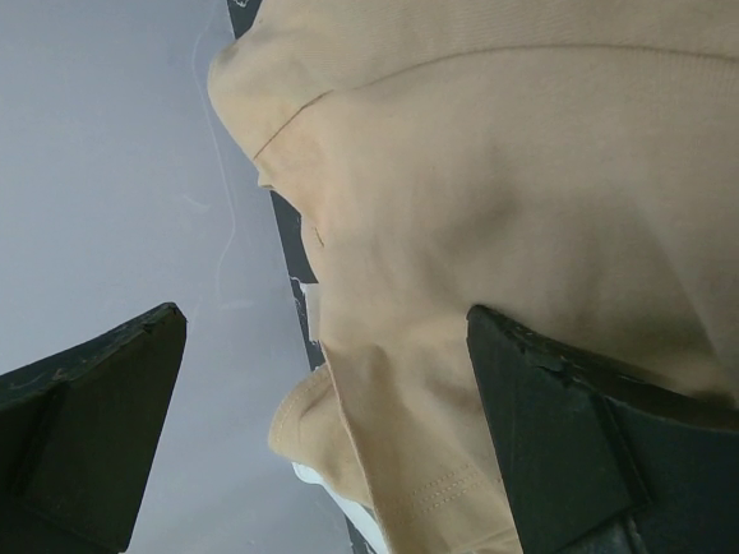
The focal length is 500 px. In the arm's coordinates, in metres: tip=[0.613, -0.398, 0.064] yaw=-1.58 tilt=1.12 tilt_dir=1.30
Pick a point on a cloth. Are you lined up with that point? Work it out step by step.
Cloth: at (493, 123)
Going straight down, the gripper lands at: (395, 293)
Error right in the picture ~ 0.019 m
Error up in the picture ~ 0.062 m
Picture right, in the arm's axes = (cos(yaw), sin(yaw)) = (cos(-1.58), sin(-1.58)) = (-0.009, -1.000)
Picture up, in the arm's axes = (-sin(yaw), cos(yaw)) = (1.000, -0.009)
Move = error right * picture right + error up * picture up = 0.019 * (-0.009, -1.000) + 0.062 * (1.000, -0.009) = (0.062, -0.020) m
New position = tip + move = (0.613, -0.398) + (0.062, -0.020) = (0.675, -0.418) m
Distance to move = sqrt(0.062**2 + (-0.020)**2) = 0.065 m
Lined up (within 0.02 m)? 0.065 >= 0.02, so no
